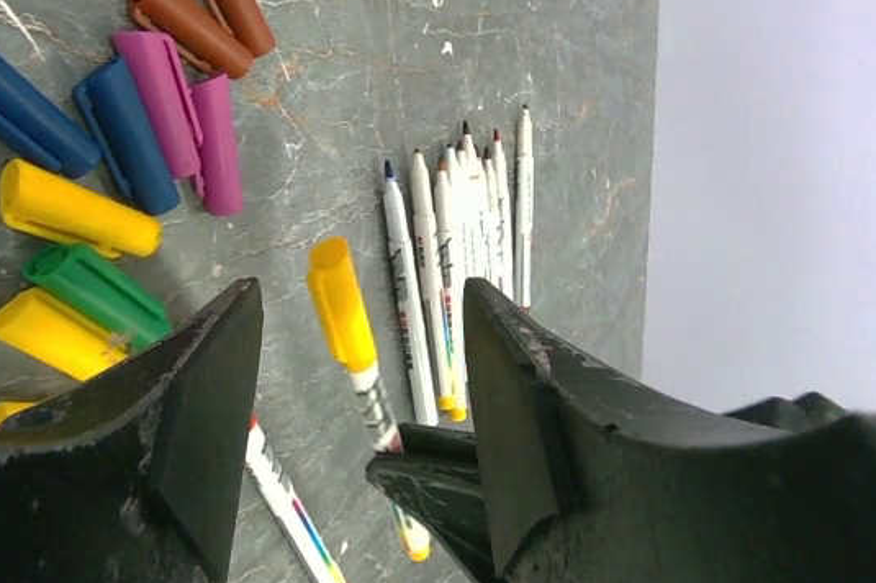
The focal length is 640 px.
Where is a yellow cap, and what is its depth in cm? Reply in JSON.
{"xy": [336, 295], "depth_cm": 17.2}
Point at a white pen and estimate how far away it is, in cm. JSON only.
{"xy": [428, 251], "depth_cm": 29.4}
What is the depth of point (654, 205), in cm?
75.0
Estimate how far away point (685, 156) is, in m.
0.738
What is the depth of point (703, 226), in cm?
72.5
